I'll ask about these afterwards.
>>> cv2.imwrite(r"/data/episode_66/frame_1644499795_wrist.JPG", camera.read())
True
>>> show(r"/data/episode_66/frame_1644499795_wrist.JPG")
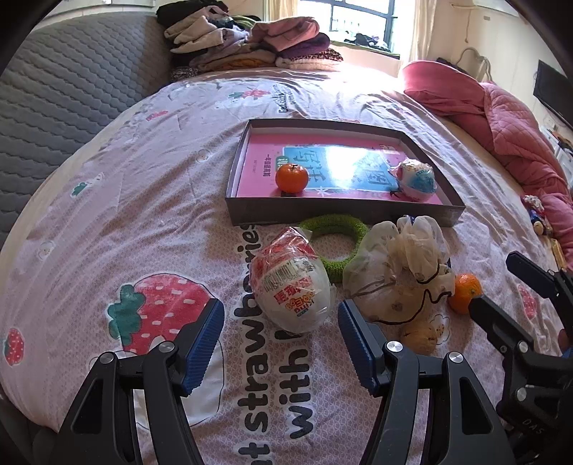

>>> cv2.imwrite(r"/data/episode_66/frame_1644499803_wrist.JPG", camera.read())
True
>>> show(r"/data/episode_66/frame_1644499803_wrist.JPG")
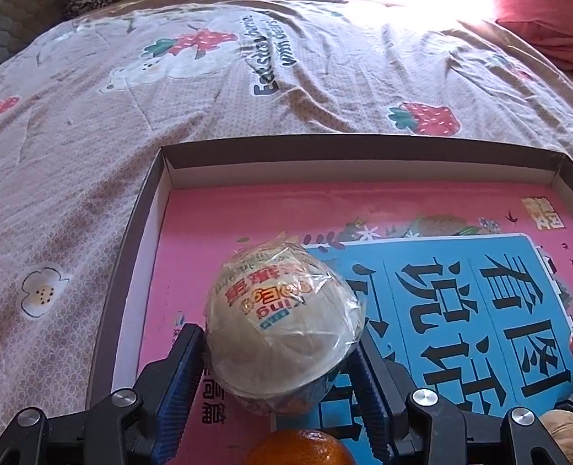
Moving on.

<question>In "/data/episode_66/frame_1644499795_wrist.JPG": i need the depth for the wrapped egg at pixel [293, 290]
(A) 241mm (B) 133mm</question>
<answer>(B)</answer>
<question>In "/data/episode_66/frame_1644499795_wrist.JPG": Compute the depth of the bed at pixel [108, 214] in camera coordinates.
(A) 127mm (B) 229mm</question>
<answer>(B)</answer>
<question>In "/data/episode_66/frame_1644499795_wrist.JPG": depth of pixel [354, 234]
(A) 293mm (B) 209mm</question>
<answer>(B)</answer>
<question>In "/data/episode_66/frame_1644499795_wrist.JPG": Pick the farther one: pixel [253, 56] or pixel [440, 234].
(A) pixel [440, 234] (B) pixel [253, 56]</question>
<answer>(B)</answer>
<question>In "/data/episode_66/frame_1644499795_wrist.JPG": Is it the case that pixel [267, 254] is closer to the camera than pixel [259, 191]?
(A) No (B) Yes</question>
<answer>(B)</answer>
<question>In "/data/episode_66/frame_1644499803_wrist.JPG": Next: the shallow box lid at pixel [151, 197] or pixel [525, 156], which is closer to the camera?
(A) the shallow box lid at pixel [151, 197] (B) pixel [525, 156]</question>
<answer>(A)</answer>
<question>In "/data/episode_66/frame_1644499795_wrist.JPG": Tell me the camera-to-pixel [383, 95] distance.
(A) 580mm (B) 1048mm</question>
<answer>(A)</answer>
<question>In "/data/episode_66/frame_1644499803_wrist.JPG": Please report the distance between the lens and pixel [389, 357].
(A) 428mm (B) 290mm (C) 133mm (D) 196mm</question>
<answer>(C)</answer>
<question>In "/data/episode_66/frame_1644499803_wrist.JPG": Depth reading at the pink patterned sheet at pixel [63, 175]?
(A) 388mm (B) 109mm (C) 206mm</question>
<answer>(C)</answer>
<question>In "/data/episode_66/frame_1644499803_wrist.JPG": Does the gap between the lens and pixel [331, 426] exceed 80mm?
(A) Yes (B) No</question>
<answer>(A)</answer>
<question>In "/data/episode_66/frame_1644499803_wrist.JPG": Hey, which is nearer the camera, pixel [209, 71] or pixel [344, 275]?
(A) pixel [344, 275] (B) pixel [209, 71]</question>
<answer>(A)</answer>
